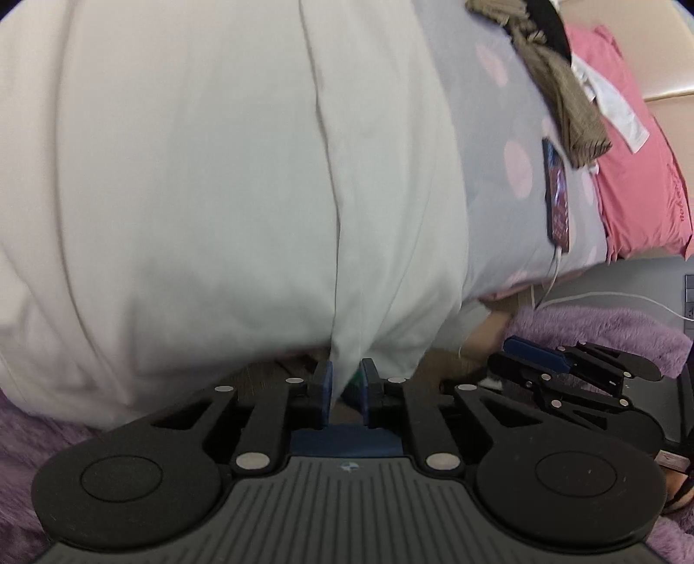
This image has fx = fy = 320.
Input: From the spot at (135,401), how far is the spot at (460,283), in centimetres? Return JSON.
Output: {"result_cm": 24.3}
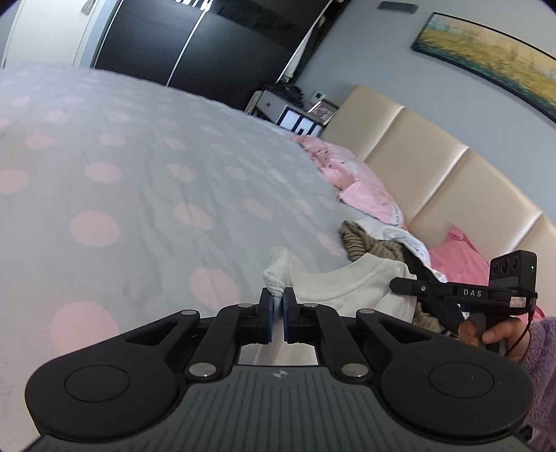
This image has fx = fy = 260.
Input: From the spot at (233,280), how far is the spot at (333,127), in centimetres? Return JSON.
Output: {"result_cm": 159.5}
